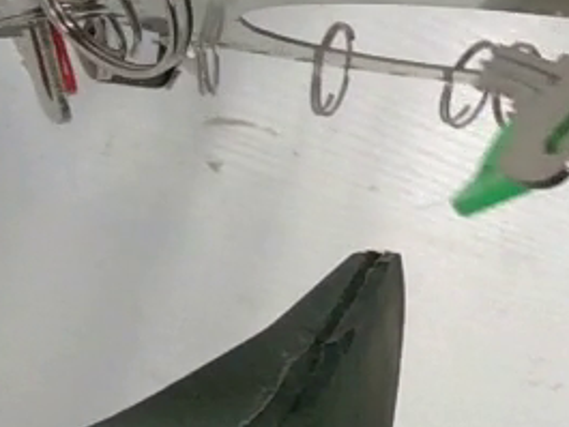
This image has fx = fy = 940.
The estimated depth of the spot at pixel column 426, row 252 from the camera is 37 cm.
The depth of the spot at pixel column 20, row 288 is 35 cm.
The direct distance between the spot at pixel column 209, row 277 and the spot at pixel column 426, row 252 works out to 8 cm.
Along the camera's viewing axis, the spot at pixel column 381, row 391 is 13 cm out.
